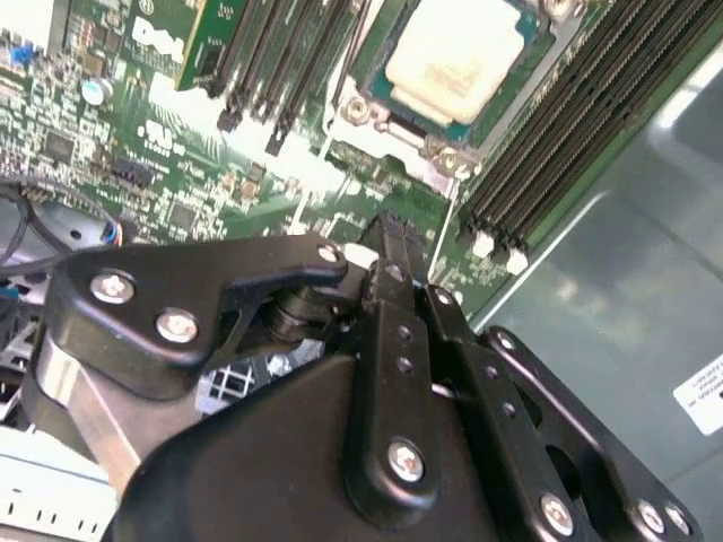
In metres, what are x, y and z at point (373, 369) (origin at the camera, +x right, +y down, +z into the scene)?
(0.002, 0.018, 0.078)

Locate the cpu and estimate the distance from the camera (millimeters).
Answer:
[458,58], 171 millimeters

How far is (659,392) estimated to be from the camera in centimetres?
14.3

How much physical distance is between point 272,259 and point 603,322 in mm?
139

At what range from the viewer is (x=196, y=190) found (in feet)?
0.69

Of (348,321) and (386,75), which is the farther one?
(386,75)

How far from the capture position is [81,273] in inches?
2.70

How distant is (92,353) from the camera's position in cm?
6.6

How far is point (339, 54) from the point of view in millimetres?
175

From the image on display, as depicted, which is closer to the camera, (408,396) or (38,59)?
(408,396)

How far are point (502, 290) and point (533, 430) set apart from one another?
166mm

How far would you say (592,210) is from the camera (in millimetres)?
206

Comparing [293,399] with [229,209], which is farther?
[229,209]

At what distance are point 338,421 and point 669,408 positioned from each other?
12.2 centimetres

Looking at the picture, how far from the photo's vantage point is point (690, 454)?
0.416ft

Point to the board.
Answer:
(171, 148)

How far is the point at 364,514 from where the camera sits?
5.9cm

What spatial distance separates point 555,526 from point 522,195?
0.558 ft

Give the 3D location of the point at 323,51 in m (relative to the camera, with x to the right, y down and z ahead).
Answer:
(-0.014, -0.085, 0.175)
